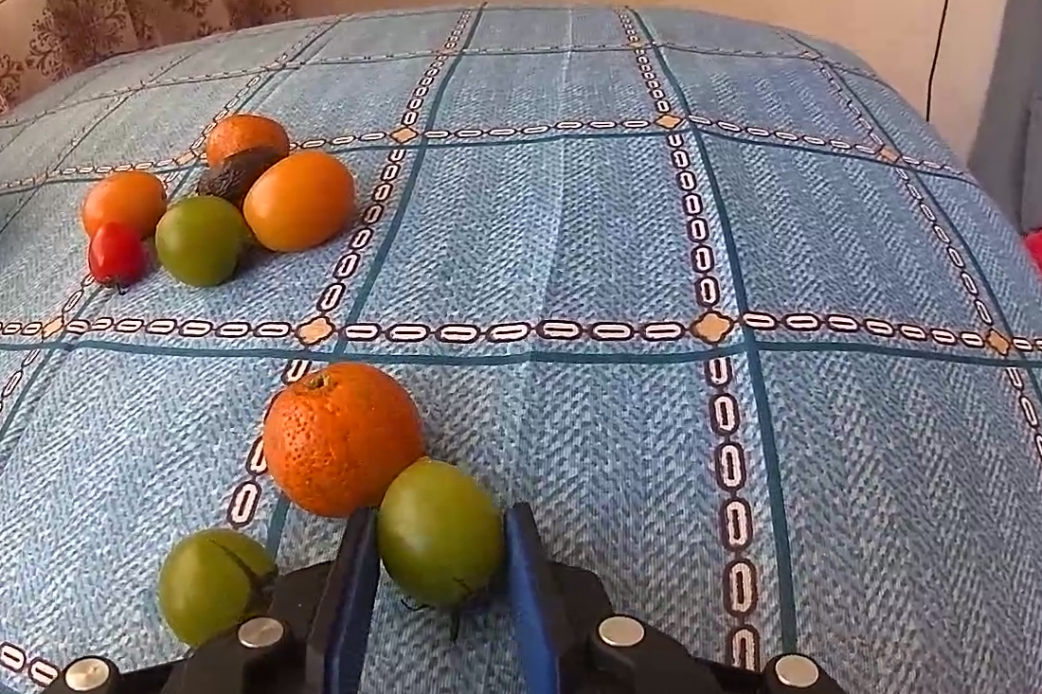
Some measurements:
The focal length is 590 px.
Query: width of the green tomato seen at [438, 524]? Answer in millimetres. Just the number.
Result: 29
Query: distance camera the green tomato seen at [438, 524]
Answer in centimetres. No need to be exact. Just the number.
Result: 11
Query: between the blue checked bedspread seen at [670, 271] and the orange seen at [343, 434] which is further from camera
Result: blue checked bedspread
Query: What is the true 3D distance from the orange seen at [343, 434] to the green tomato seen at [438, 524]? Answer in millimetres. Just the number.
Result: 32
